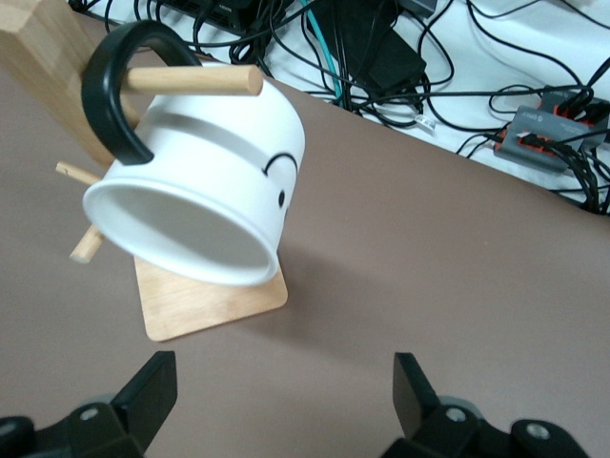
Getting the TCP in line with the cup takes 2.6 centimetres left and 9.2 centimetres up.
You point straight at the peg after moving 3.0 centimetres left and 11.8 centimetres up.
Seen from the camera, the cup lies at a depth of 14.9 centimetres.
